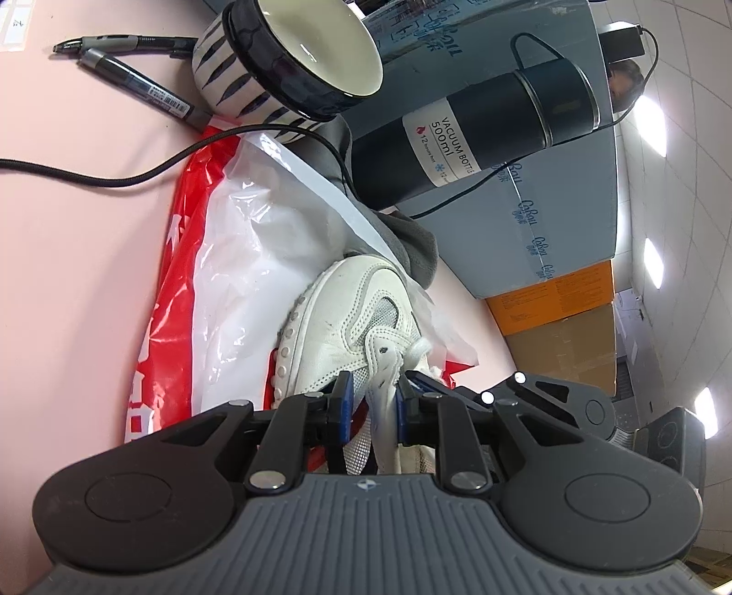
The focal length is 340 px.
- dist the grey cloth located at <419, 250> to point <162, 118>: 21.1 centimetres.
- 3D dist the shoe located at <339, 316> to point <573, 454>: 13.7 centimetres.
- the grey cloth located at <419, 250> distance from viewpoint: 27.4 centimetres.
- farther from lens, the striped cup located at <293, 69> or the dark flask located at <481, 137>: The dark flask.
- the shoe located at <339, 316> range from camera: 18.1 centimetres.
